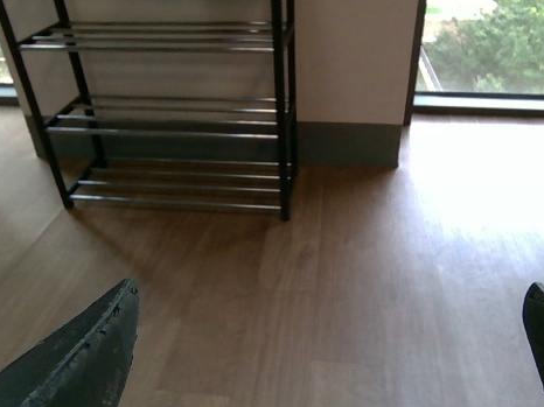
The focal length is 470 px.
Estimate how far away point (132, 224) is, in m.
0.964
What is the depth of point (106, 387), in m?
0.083
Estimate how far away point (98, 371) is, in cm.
8.0
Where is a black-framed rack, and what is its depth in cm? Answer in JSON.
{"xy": [97, 121], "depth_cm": 111.8}
